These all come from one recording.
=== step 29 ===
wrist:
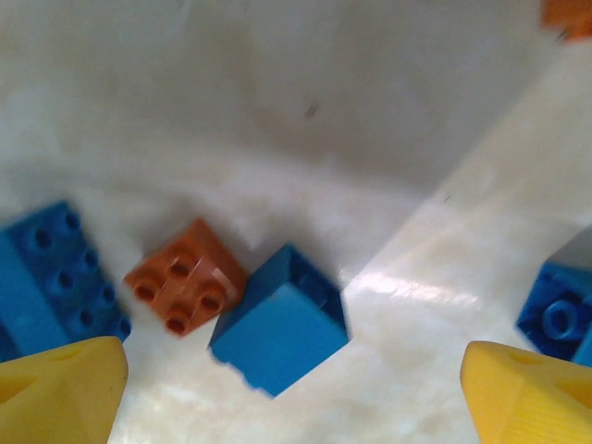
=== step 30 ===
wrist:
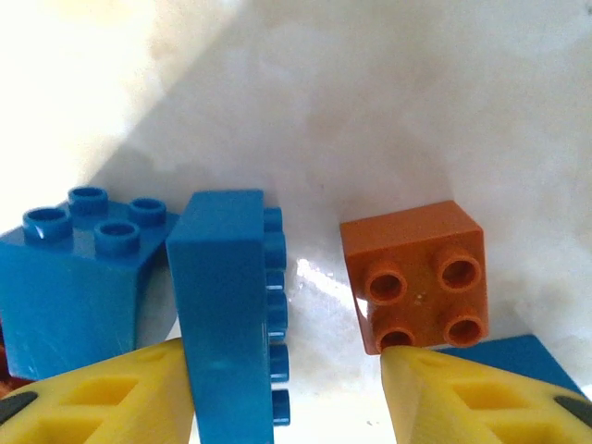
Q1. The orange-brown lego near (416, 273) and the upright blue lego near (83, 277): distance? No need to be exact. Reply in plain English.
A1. Roughly 77mm in a straight line.

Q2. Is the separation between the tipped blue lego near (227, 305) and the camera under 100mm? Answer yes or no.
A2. Yes

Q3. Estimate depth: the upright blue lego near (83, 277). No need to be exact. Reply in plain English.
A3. 79mm from the camera.

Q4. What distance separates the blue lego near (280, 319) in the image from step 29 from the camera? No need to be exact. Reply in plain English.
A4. Somewhere near 120mm.

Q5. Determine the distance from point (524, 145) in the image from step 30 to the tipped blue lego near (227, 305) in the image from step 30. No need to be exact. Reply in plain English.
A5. About 84mm.

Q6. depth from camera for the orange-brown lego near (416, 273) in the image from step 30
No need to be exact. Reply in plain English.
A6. 88mm from the camera.

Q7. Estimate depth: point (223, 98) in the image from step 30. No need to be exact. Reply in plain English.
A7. It's roughly 92mm from the lens.

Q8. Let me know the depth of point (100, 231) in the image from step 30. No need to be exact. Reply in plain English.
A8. That's 82mm.

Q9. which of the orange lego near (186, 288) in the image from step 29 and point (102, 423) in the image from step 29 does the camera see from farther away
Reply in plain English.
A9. Looks like the orange lego near (186, 288) in the image from step 29.

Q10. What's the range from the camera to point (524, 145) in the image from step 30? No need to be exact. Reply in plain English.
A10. Point (524, 145) in the image from step 30 sits about 92mm away.

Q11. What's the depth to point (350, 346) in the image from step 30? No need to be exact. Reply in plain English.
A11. Maybe 120mm.

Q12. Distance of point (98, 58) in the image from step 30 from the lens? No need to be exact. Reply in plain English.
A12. Point (98, 58) in the image from step 30 sits about 90mm away.

